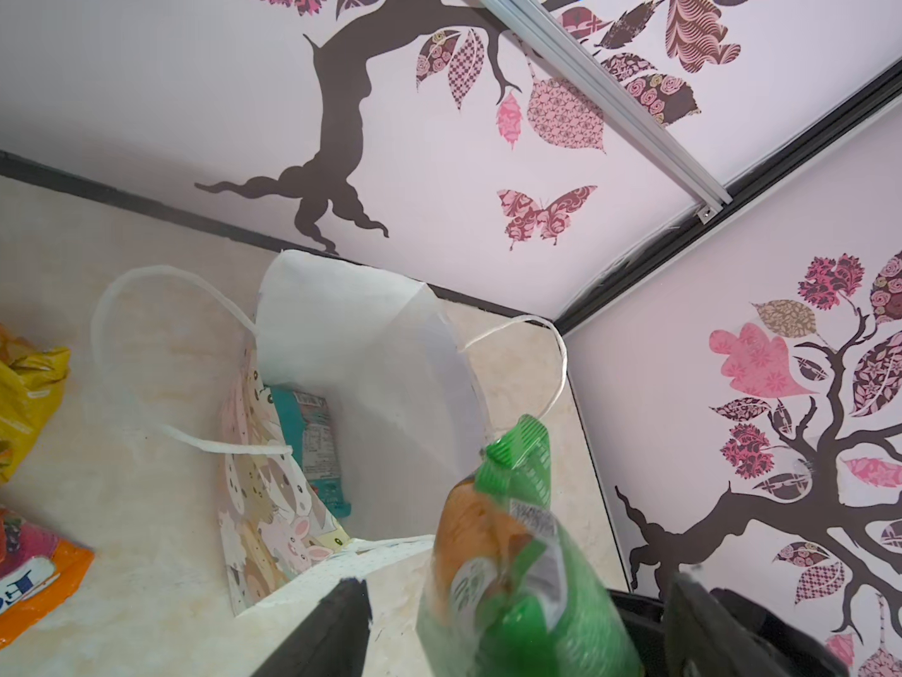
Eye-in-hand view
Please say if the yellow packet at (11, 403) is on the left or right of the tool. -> Left
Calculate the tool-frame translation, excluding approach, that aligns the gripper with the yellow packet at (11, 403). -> Left: 0.379 m and down: 0.085 m
